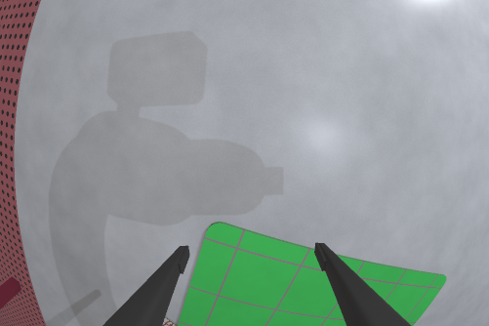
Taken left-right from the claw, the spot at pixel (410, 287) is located 15.1 cm to the right.
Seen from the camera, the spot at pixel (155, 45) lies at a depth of 14.4 cm.
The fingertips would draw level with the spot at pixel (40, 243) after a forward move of 6.6 cm.
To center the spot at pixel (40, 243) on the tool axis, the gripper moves 21.3 cm to the left and 6.1 cm down.
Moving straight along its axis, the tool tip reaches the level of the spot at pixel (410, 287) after 5.8 cm.
